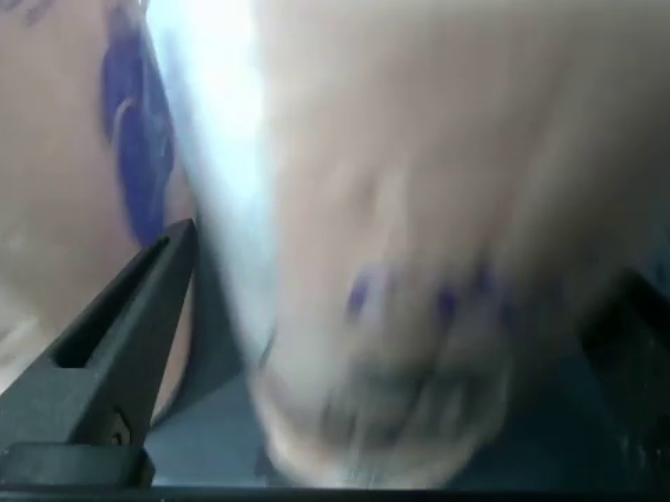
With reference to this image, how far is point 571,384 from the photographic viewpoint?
0.200 metres

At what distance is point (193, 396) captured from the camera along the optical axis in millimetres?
192

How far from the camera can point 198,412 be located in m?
0.188

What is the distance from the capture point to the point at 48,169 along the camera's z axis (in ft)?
0.388

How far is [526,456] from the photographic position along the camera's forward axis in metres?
0.186

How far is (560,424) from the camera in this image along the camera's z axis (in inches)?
7.59

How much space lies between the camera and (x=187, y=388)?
0.194m
